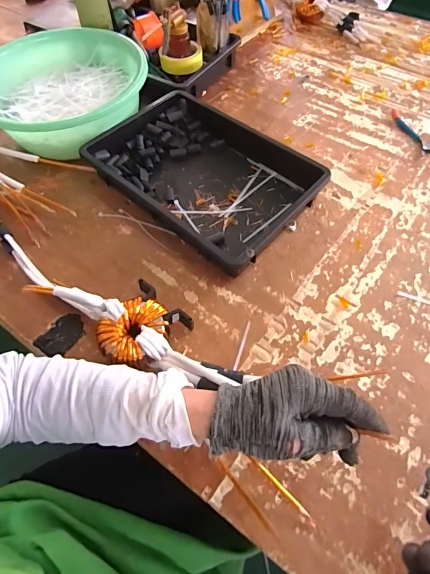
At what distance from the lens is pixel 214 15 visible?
0.75m

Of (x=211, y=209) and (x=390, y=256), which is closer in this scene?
(x=390, y=256)

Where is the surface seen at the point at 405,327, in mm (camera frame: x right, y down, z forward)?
(266, 52, 514)

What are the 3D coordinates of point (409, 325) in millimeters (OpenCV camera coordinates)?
(273, 50, 515)

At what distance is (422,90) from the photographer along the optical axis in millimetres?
770

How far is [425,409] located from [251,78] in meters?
0.76

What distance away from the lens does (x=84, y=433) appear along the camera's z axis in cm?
36.7

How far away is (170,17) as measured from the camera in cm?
70.6

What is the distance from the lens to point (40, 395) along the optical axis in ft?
1.18

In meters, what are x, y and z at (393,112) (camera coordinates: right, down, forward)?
(0.382, -0.373, 0.738)

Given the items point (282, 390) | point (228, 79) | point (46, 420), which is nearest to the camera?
point (282, 390)

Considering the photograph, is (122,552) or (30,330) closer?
(122,552)

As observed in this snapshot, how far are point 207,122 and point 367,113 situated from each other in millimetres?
345

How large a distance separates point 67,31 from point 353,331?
79.6 cm

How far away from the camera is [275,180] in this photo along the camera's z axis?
25.78 inches

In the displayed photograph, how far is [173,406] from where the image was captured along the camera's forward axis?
33.4 centimetres

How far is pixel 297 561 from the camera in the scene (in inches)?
15.95

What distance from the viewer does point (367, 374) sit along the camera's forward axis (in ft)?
1.60

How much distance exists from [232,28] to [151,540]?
40.49 inches

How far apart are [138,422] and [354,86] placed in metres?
0.83

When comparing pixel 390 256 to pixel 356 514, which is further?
pixel 390 256

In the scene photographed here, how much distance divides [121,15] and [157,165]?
1.591ft

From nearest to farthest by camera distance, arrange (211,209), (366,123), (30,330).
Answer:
(30,330)
(211,209)
(366,123)
